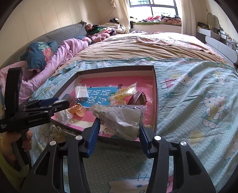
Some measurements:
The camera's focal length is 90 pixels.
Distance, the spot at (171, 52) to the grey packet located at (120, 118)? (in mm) Roughly 503 millimeters
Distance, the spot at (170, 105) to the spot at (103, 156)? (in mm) Roughly 175 millimeters
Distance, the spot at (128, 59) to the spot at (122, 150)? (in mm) Roughly 387 millimeters
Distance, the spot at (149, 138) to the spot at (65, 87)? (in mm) Roughly 329 millimeters
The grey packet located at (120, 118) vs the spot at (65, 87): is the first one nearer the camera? Yes
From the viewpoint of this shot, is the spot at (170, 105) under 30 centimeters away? Yes
